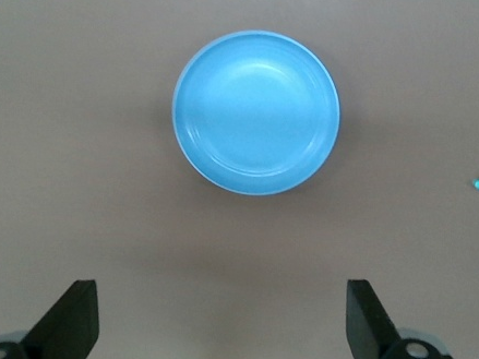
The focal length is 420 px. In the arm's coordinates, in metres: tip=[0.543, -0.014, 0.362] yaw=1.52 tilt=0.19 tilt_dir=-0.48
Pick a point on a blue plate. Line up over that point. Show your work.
Blue plate: pixel (254, 114)
Where the gripper would land: (264, 103)
Gap right in the picture ~ -0.012 m
Gap up in the picture ~ -0.014 m
Picture right, in the arm's axes = (cos(yaw), sin(yaw)) = (cos(1.52), sin(1.52)) = (0.051, 0.999)
Picture up, in the arm's axes = (-sin(yaw), cos(yaw)) = (-0.999, 0.051)
Move = gap right * picture right + gap up * picture up = -0.012 * (0.051, 0.999) + (-0.014) * (-0.999, 0.051) = (0.013, -0.013) m
Target = tip + move = (0.543, -0.014) + (0.013, -0.013) = (0.556, -0.027) m
Distance to move = sqrt(0.013**2 + (-0.013)**2) = 0.018 m
Lined up already (within 0.02 m)? 0.018 < 0.02, so yes
